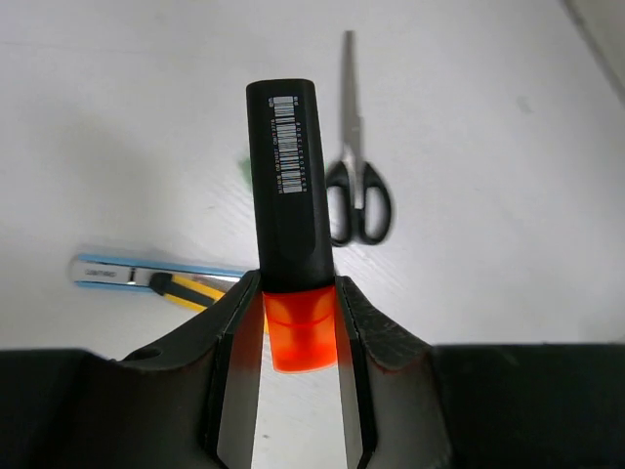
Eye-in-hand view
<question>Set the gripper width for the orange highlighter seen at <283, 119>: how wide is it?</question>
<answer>~0.026 meters</answer>
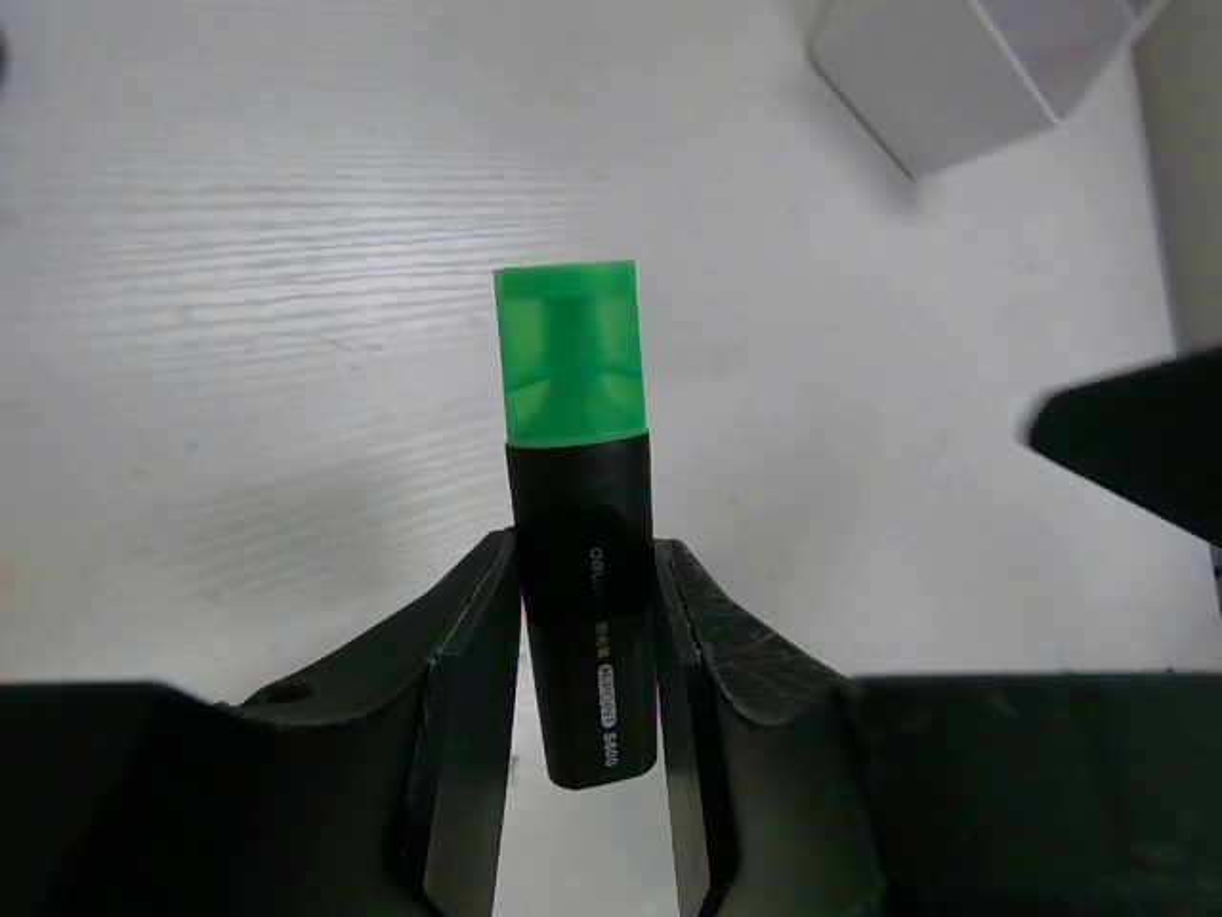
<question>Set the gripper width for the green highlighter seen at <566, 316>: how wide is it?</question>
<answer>~0.024 meters</answer>
